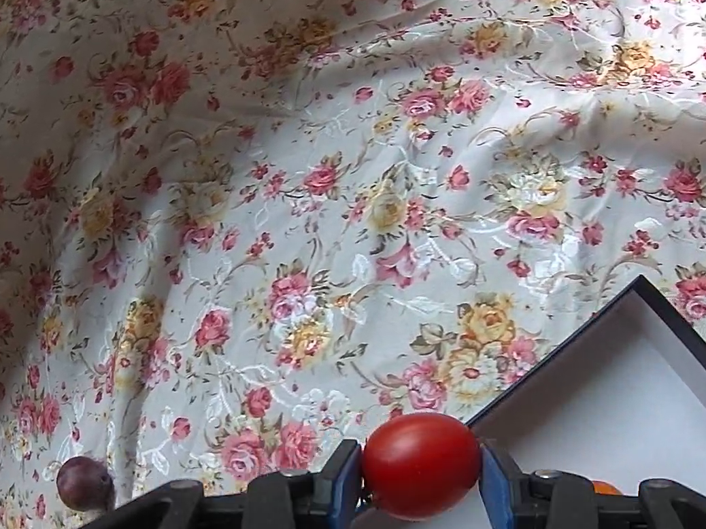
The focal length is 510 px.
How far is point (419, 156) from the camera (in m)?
0.293
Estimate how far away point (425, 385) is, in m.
0.253
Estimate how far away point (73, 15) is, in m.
0.204
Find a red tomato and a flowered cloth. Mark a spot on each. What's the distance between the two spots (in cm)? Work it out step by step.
Red tomato: pixel (422, 459), depth: about 12.3 cm
Flowered cloth: pixel (237, 175), depth: about 31.7 cm
Offset in the image plane: about 18.5 cm
Depth offset = 31.7 - 12.3 = 19.4 cm
Straight-line distance = sqrt(offset in the image plane^2 + depth offset^2) = sqrt(18.5^2 + 19.4^2) = 26.8 cm
